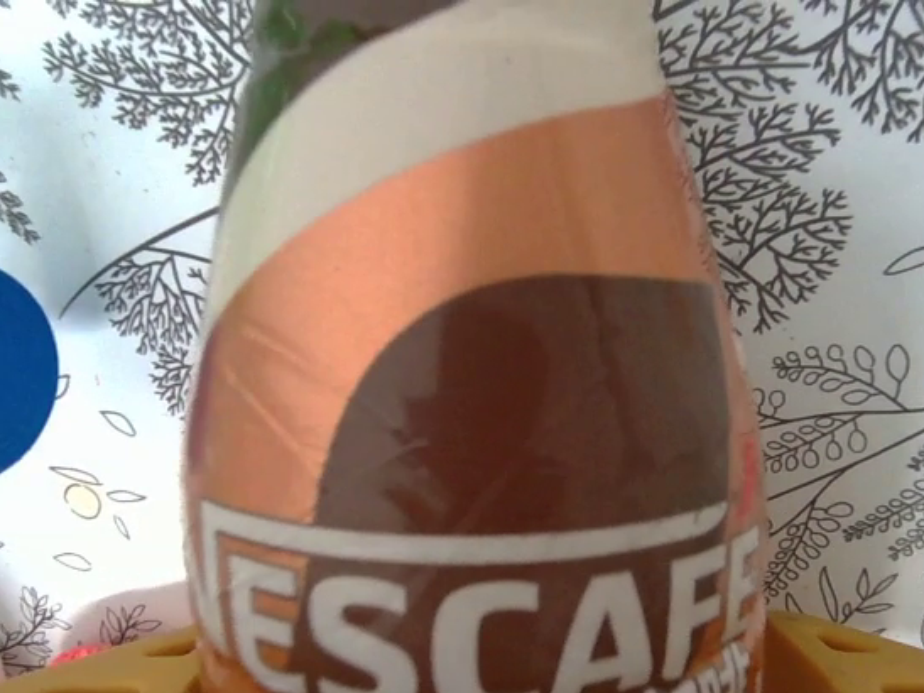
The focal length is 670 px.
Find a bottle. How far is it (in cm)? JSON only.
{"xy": [475, 491], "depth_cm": 5.7}
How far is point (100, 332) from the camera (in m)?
0.108
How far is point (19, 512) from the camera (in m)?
0.124
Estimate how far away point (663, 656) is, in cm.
6.3
